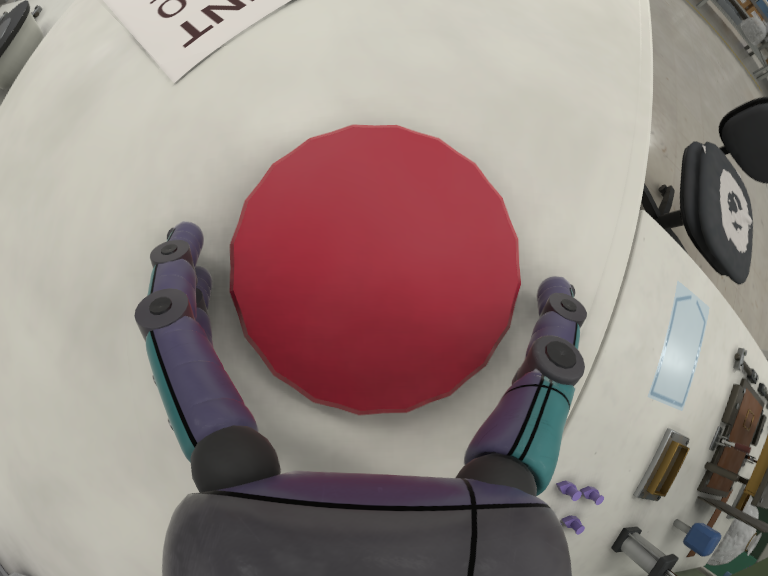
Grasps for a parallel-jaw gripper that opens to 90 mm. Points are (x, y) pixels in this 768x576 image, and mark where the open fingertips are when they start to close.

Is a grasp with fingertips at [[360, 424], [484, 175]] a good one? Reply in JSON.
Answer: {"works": true}

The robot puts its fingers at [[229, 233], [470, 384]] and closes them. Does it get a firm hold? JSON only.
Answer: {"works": true}

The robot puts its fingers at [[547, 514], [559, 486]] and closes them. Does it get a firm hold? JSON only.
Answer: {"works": false, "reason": "slips"}

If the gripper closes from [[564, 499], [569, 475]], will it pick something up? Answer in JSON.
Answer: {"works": true}

